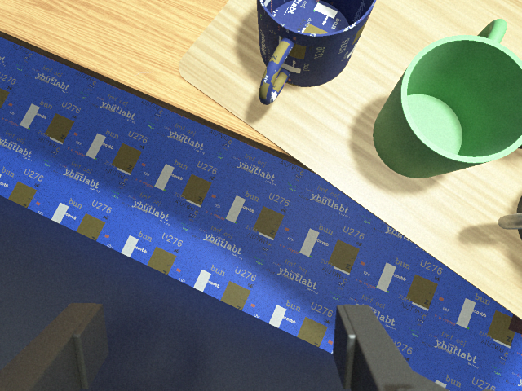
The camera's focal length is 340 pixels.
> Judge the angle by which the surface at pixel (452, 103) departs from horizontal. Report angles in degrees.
84°
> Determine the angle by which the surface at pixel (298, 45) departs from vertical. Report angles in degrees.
0°
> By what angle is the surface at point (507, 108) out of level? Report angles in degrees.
87°
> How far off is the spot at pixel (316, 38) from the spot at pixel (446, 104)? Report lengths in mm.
141 mm
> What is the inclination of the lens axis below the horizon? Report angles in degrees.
82°
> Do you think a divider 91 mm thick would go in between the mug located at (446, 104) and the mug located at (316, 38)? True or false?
false
